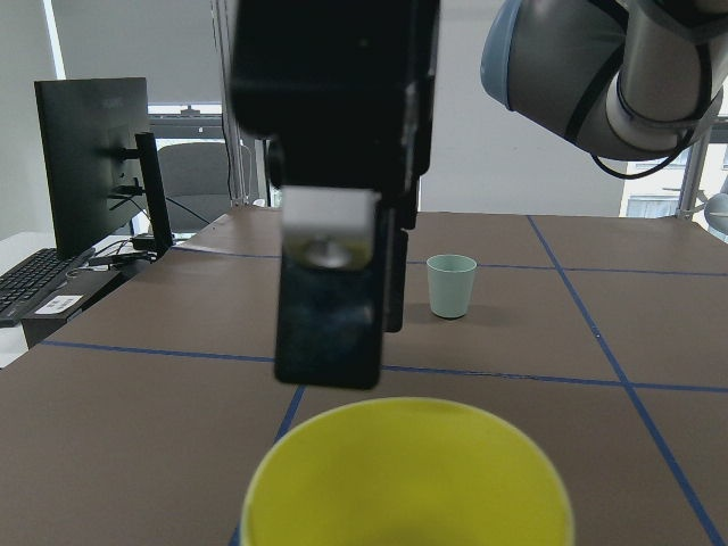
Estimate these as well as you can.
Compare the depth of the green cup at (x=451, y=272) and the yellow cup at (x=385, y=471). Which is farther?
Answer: the green cup
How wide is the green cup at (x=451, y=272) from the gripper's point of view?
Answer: approx. 6.4 cm
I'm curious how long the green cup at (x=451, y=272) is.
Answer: approx. 10.4 cm
